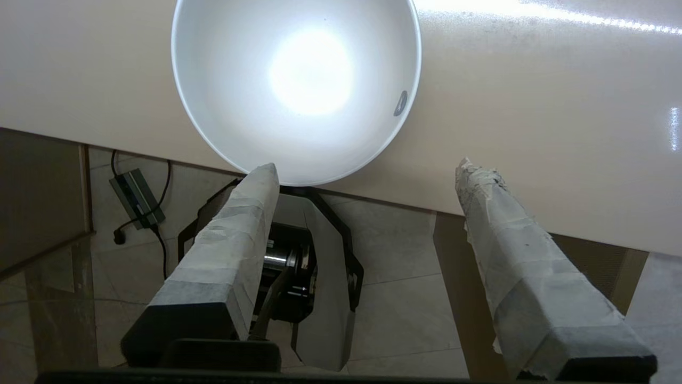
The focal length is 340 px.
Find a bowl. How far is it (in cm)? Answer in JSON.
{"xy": [297, 71], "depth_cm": 19.6}
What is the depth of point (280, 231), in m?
1.017
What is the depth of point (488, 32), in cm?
19.5
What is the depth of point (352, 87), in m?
0.197
